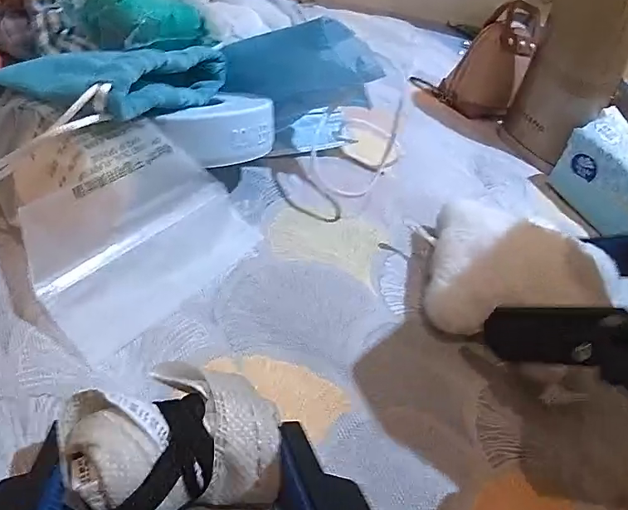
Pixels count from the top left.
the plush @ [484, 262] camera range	189mm
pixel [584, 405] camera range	192mm
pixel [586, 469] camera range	166mm
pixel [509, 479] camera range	152mm
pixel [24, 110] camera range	139mm
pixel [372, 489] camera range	134mm
